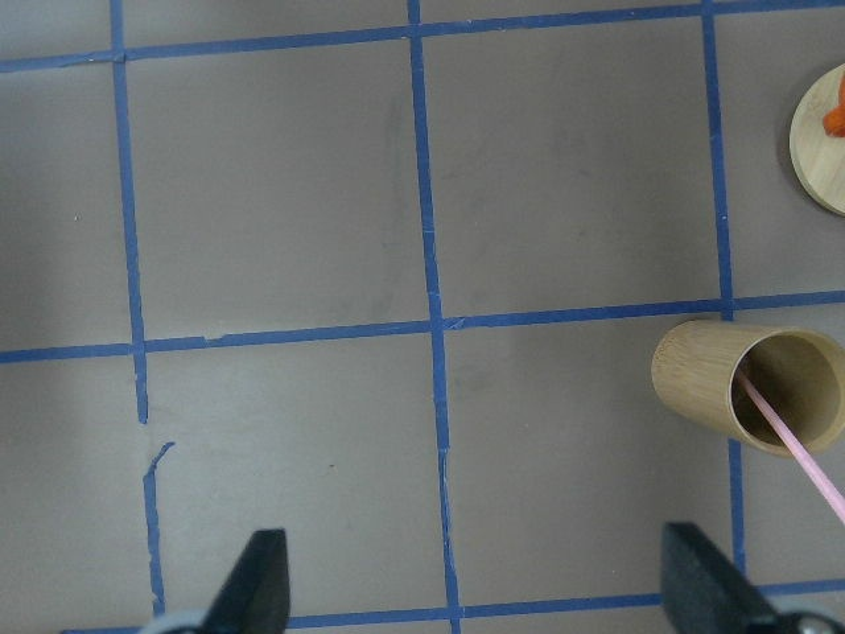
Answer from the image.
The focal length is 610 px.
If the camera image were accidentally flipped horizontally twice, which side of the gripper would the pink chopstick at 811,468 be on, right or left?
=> right
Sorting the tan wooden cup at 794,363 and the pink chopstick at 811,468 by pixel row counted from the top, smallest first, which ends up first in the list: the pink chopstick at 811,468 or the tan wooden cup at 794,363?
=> the tan wooden cup
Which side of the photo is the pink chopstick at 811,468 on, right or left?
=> right
